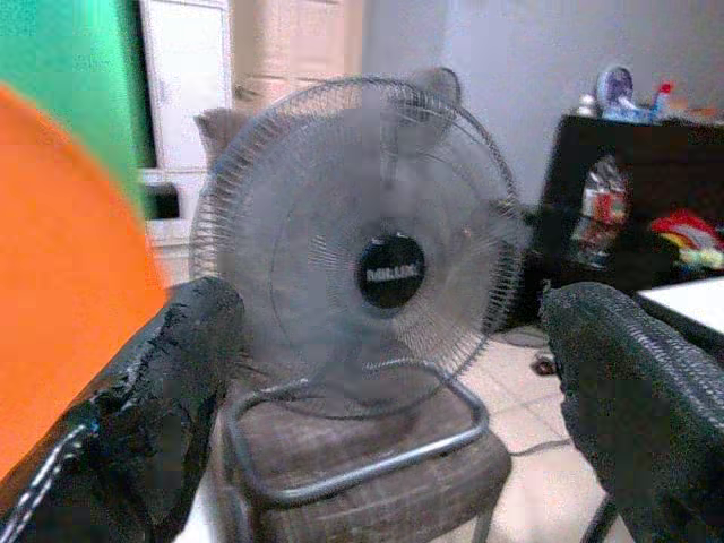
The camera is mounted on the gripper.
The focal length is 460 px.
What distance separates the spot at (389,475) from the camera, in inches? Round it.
Maybe 28 in.
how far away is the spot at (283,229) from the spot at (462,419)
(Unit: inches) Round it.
The distance is about 19 in.
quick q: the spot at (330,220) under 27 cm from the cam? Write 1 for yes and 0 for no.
0
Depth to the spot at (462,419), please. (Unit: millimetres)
790 mm.
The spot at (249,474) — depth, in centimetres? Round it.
The depth is 64 cm.
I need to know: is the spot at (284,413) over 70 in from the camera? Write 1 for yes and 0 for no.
0
